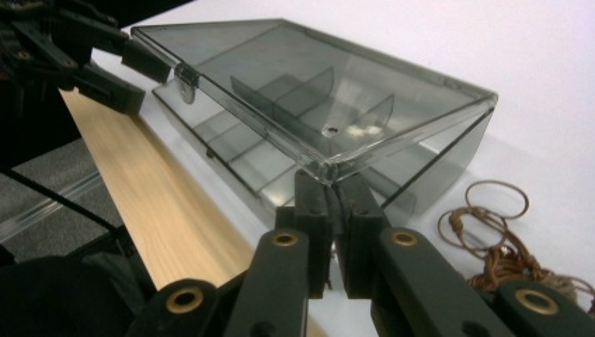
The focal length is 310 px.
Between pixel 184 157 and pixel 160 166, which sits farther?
pixel 160 166

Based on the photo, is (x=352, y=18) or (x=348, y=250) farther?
(x=352, y=18)

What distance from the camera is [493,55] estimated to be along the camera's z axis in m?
0.26

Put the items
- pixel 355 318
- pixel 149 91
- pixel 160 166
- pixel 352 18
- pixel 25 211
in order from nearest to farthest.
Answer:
1. pixel 355 318
2. pixel 160 166
3. pixel 149 91
4. pixel 352 18
5. pixel 25 211

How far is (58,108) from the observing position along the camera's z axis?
3.953 feet

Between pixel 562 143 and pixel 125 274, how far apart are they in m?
0.39

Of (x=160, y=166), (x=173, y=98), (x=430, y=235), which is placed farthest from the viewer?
(x=160, y=166)

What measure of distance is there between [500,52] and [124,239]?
440mm

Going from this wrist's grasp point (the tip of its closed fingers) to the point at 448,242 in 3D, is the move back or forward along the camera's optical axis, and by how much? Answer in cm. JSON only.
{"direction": "forward", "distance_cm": 4.3}

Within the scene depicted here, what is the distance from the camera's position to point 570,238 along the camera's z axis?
0.491ft

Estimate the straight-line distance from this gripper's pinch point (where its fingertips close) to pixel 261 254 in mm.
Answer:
52

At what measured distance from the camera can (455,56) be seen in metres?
0.27

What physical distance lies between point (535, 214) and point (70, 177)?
1.48 meters

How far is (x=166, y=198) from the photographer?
0.23 meters

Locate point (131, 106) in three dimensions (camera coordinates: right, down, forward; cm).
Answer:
(-12.2, -4.6, 22.4)

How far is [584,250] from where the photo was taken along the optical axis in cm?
14.5

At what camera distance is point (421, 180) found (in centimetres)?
13.7

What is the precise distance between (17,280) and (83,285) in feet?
0.19

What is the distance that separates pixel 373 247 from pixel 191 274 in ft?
0.49

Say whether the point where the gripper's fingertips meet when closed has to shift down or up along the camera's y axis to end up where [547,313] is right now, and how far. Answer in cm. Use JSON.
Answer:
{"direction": "down", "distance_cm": 1.7}

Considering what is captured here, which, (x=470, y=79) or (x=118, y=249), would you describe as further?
(x=118, y=249)

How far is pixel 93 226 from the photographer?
1.04 m

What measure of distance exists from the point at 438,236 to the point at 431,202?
0.02m

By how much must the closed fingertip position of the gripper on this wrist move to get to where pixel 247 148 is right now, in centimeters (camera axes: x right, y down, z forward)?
(-4.5, -2.1, 11.0)

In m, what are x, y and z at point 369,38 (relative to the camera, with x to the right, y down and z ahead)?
(0.075, -0.133, 0.313)

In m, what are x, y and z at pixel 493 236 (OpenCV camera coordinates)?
(0.101, 0.035, 0.155)

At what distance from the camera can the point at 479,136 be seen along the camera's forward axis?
0.16 m
